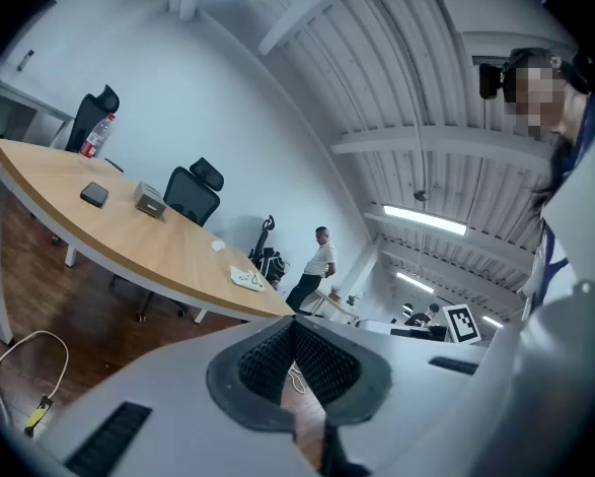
In camera coordinates, pixel <311, 209> has a depth of 2.60 m.
The distance from the camera to pixel <340, 254> is 3.54 m.
From the viewpoint of this photo, pixel <345, 158> is 2.54 m away.
Along the camera's viewing axis, pixel <362, 106> is 1.61 m out.
The straight-line distance between pixel <215, 143> and pixel <345, 158> is 2.12 m.
Pixel <215, 143> appears at a camera distance of 1.44 m.
The Euclidean distance from pixel <341, 132> to pixel <311, 209> measures 1.41 m.
Measured from the camera, pixel <341, 132> is 2.23 m away.
